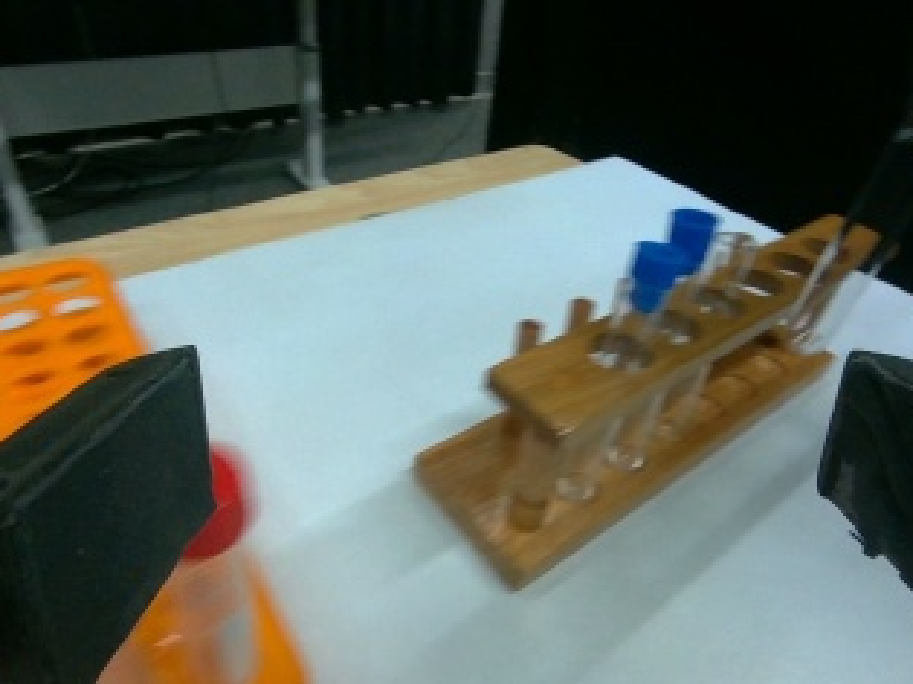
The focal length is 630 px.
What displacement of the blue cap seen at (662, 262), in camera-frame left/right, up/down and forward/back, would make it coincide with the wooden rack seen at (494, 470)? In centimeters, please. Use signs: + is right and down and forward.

-4.8, +7.7, +6.5

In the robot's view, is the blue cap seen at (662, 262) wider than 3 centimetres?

Nope.

